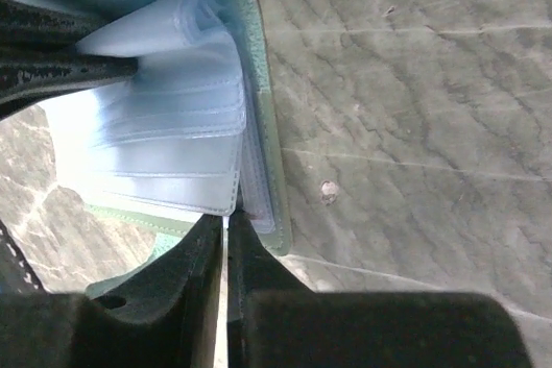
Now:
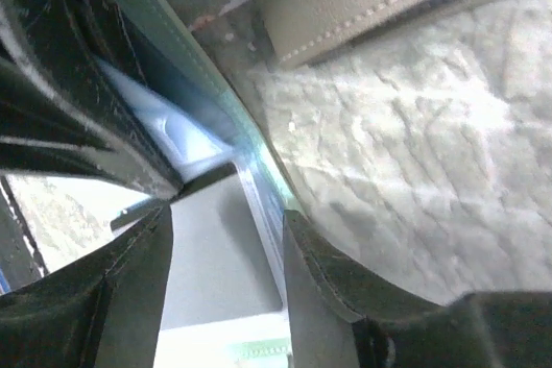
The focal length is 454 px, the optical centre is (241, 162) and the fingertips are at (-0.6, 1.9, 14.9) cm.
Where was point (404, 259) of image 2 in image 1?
[307, 118]
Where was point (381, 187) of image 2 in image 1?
[271, 37]
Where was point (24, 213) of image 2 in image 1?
out of view
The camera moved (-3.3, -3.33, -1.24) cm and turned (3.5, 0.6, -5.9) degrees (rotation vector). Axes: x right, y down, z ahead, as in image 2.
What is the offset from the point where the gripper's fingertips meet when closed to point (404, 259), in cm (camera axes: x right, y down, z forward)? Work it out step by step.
Match in image 1: (307, 118)
Lens distortion: small
Without the rotation = (307, 118) rotated by (-3.5, -0.6, 5.9) degrees = (305, 153)
Disparity in y = 153 - 259 = -106 px
Pixels from centre = 153 - 162 = -9 px
Depth = (focal length * move down - pixels from centre * move ahead) / disparity = (454 * (-3.33) - (-9) * (-1.24)) / (-106) = (-1511.82 - 11.16) / (-106) = -1522.98 / (-106) = 14.4 cm
Right of the camera = (x - centre x) * depth / focal length = (404 - 241) * 14.4 / 454 = 5.2 cm
Down from the camera = (y - centre y) * depth / focal length = (259 - 162) * 14.4 / 454 = 3.1 cm
Offset = (right, down, depth) - fingertips = (5.2, 3.1, 14.4) - (-0.6, 1.9, 14.9) = (5.8, 1.2, -0.5) cm
Is that point where the fingertips would close? no
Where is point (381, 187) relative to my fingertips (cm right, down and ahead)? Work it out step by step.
Match in image 1: (271, 37)
Lens distortion: small
Without the rotation = (271, 37) rotated by (-3.5, -0.6, 5.9) degrees = (277, 70)
Disparity in y = 70 - 187 = -117 px
Pixels from centre = 70 - 162 = -92 px
Depth = (focal length * move down - pixels from centre * move ahead) / disparity = (454 * (-3.33) - (-92) * (-1.24)) / (-117) = (-1511.82 - 114.08) / (-117) = -1625.9 / (-117) = 13.9 cm
Right of the camera = (x - centre x) * depth / focal length = (381 - 241) * 13.9 / 454 = 4.3 cm
Down from the camera = (y - centre y) * depth / focal length = (187 - 162) * 13.9 / 454 = 0.8 cm
Offset = (right, down, depth) - fingertips = (4.3, 0.8, 13.9) - (-0.6, 1.9, 14.9) = (4.9, -1.1, -1.0) cm
Is that point where the fingertips would close? maybe
